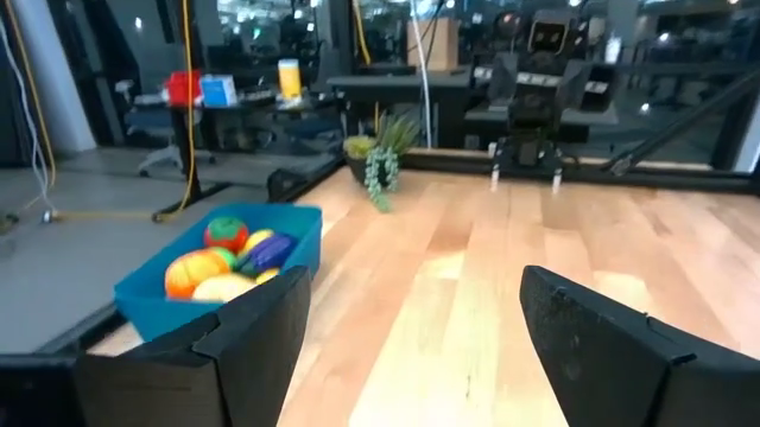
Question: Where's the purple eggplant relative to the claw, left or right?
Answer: left

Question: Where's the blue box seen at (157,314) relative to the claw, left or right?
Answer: left

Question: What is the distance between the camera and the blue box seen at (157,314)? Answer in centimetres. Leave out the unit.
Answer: 27.7

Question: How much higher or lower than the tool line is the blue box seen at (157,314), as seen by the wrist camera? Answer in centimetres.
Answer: 10.6 down

